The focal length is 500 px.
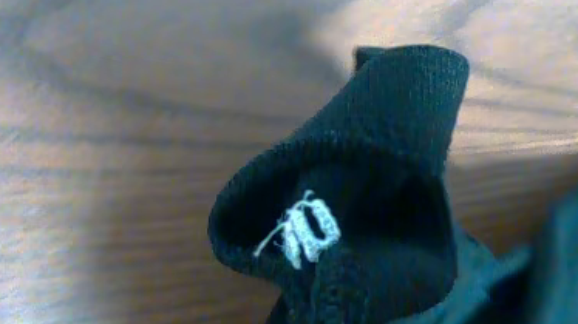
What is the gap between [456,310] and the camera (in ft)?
0.777

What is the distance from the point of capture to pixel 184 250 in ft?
0.697

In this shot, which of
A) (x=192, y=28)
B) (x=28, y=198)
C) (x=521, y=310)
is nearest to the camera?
(x=28, y=198)

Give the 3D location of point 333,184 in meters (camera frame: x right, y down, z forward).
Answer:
(0.010, 0.005, 0.107)

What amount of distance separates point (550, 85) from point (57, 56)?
0.824 ft

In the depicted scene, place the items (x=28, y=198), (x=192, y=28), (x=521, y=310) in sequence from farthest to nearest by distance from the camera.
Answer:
(x=521, y=310) > (x=192, y=28) > (x=28, y=198)

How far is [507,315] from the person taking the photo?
24.5 cm

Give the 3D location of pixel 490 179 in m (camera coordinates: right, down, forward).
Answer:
(0.106, 0.009, 0.257)

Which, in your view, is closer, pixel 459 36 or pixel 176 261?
pixel 176 261

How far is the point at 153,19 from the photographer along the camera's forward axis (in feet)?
0.712

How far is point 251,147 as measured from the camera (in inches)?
8.81

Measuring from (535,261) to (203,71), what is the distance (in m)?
0.190

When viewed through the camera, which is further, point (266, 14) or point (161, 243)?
point (266, 14)

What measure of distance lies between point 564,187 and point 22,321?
26.7 centimetres

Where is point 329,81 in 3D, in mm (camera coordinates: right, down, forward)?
(20, -39, 236)

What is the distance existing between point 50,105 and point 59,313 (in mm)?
80

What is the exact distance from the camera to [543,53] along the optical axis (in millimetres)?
274

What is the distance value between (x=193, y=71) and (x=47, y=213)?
3.18 inches

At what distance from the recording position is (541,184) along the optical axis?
26.6 centimetres

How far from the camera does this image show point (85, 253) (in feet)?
0.664

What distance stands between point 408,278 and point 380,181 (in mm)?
22

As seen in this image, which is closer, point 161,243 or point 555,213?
point 161,243

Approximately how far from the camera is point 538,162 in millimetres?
266
